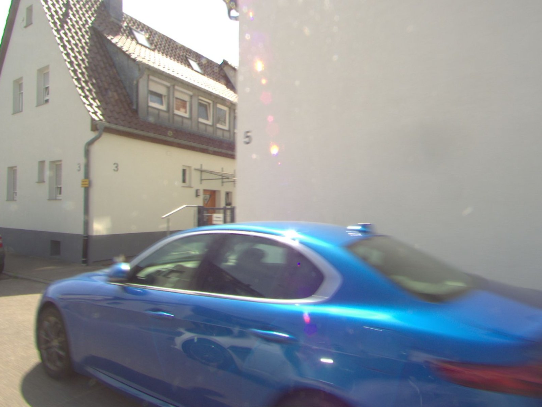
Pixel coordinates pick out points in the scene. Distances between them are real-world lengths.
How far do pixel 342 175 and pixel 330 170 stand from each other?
25 cm

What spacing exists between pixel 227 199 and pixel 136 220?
444cm

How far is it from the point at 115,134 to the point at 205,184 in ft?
12.6

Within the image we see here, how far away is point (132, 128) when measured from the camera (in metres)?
9.99

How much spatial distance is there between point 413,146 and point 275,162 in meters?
2.43

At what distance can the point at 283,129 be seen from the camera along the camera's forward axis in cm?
611

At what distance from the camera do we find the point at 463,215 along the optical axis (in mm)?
4427

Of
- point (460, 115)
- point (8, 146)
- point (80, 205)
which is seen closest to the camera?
point (460, 115)

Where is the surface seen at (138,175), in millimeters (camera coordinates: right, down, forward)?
(-4065, -809, 10442)

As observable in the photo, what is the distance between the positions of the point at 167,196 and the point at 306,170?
6.85 meters

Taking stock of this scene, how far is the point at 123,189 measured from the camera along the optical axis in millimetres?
10026

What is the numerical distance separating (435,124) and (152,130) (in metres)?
8.53

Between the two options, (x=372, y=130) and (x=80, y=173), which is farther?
(x=80, y=173)

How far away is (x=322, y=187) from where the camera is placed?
5641 millimetres

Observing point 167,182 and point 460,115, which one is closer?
point 460,115

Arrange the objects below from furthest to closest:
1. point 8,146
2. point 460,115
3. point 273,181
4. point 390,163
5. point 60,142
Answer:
point 8,146 > point 60,142 > point 273,181 > point 390,163 > point 460,115

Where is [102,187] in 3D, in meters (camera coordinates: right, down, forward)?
(-4.68, -0.43, 9.50)

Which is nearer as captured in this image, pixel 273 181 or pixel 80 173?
pixel 273 181

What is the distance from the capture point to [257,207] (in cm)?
641

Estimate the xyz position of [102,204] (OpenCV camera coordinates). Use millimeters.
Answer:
(-4690, 23, 9506)

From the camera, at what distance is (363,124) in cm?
526

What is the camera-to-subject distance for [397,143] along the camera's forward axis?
4960 mm

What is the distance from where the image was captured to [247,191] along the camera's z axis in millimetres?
6546
